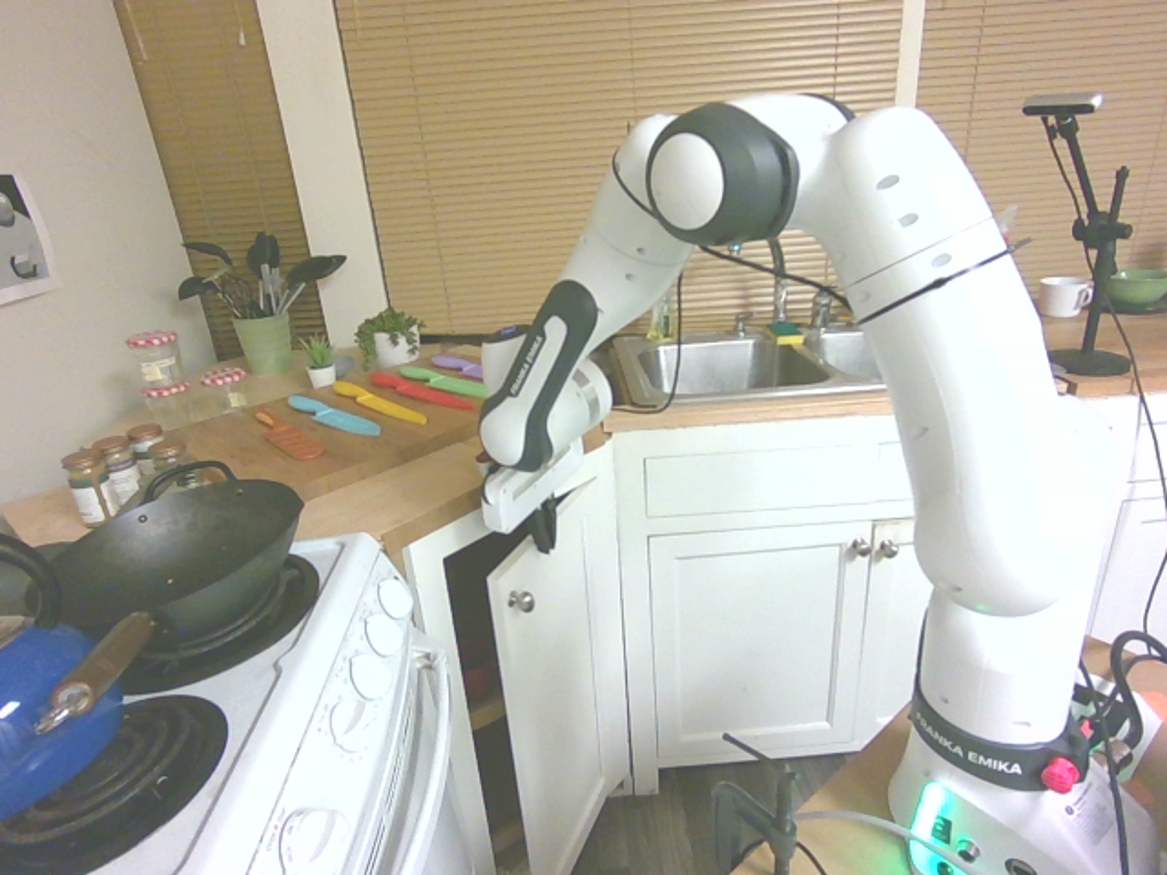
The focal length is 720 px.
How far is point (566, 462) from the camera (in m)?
1.063
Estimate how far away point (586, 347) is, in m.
0.737
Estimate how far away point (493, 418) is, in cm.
82.5
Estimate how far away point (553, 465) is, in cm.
103.8
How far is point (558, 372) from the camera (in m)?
0.753
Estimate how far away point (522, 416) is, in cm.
80.1
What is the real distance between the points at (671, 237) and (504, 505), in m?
0.439
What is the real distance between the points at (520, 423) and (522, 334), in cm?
15.3
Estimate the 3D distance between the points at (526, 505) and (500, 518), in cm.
5.2
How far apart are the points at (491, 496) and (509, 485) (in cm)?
2.8
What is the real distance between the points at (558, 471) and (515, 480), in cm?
10.0
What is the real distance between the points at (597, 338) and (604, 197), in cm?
13.6
